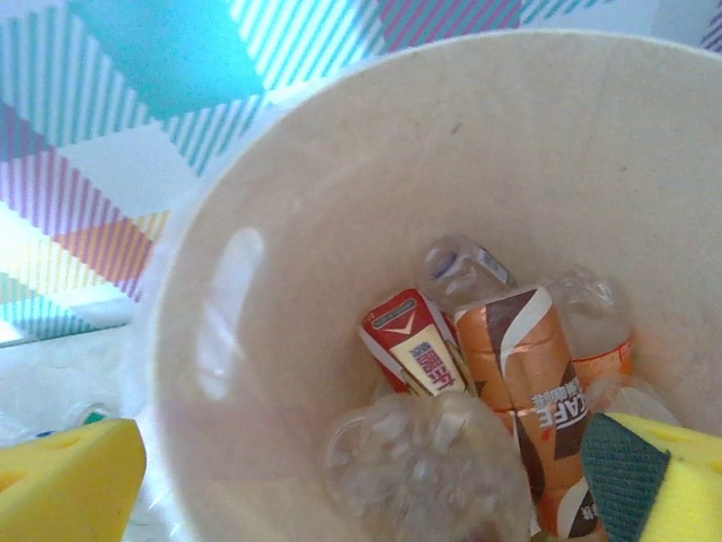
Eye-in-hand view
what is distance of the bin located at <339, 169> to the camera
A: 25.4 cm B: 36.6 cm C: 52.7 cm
A
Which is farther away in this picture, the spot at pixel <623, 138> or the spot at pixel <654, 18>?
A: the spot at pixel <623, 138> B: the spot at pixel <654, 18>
B
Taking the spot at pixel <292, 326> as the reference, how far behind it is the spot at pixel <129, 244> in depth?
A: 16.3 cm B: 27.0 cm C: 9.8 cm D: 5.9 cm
A
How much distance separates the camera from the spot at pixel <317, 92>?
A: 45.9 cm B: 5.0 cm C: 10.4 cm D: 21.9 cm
D
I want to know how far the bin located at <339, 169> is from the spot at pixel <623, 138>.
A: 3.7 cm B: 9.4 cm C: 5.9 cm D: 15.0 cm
D
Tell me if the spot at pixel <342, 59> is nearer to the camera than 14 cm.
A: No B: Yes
A
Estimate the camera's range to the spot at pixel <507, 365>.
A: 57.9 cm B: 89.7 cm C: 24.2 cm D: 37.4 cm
C
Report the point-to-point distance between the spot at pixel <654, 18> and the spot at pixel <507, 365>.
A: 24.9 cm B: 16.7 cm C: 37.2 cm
A
